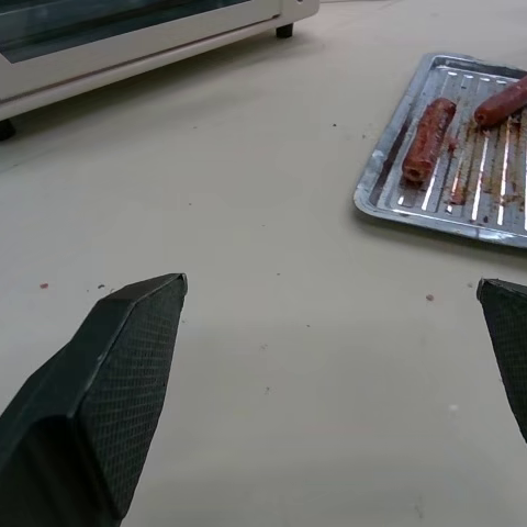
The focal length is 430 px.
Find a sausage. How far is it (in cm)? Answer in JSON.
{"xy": [424, 153], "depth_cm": 24.4}
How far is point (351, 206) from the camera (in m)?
0.219
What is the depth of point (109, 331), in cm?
6.7
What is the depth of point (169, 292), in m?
0.091
